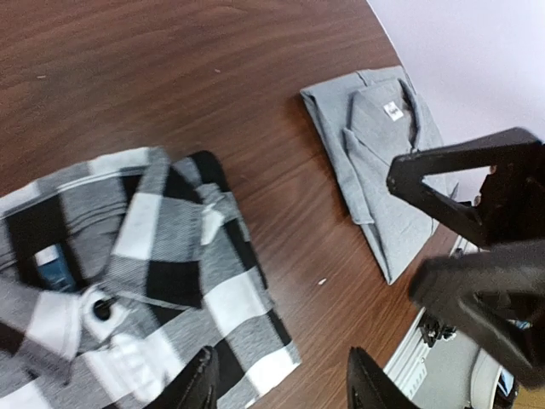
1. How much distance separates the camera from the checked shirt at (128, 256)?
Approx. 0.145 m.
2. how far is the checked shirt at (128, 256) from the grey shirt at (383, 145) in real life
Approx. 0.271 m.
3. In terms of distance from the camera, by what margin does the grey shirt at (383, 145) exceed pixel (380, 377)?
Approx. 0.229 m.
